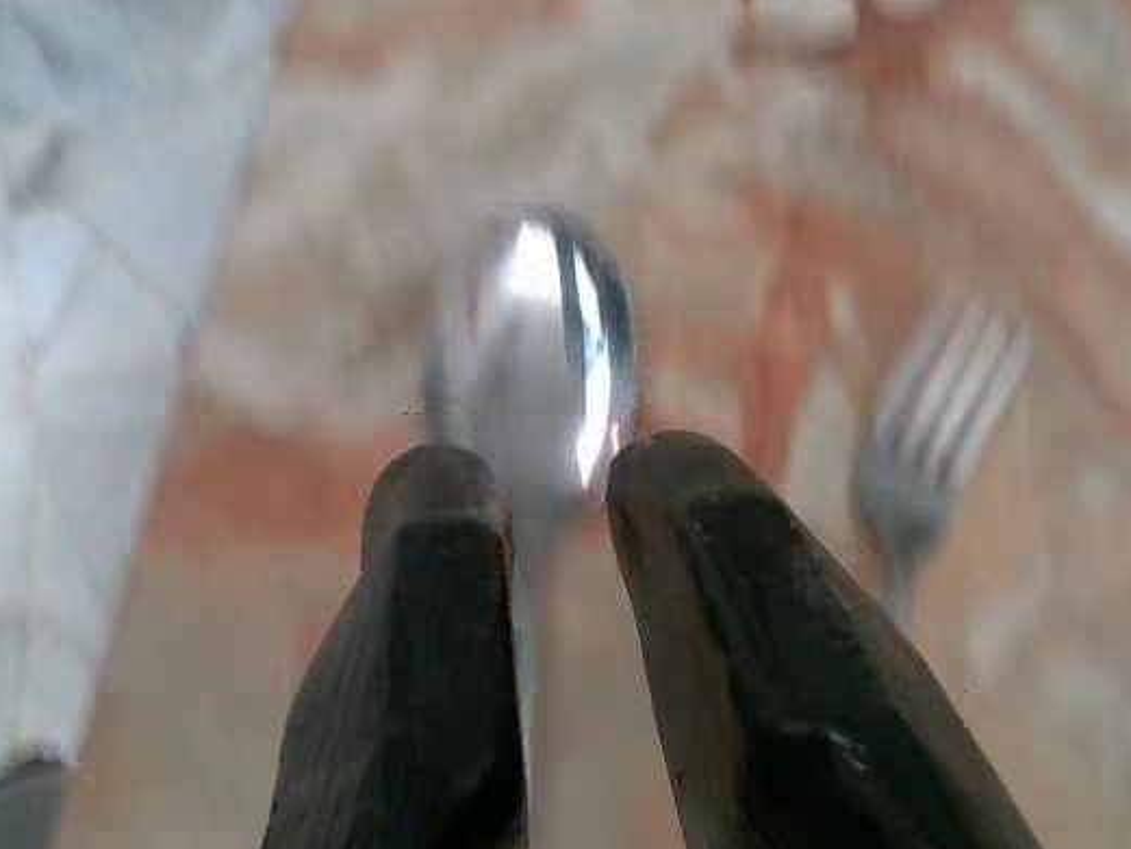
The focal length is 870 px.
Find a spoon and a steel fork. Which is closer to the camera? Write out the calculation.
Spoon: pixel (532, 365), depth: about 13.3 cm
Steel fork: pixel (947, 394), depth: about 17.8 cm
Comparison: 13.3 < 17.8
Closer to the camera: spoon
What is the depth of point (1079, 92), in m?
0.221
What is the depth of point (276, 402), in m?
0.158
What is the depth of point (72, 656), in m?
0.821
